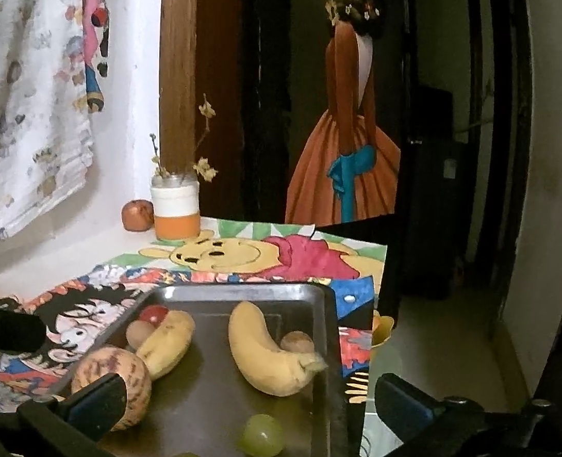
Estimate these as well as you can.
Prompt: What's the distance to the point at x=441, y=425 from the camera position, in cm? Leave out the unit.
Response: 7.2

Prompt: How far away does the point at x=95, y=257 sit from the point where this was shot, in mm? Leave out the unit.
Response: 547

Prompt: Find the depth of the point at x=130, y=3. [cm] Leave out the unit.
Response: 65.8

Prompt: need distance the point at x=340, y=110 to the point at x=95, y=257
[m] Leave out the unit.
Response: 0.834

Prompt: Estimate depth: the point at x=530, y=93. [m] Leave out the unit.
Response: 1.325

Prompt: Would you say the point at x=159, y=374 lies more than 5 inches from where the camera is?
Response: yes

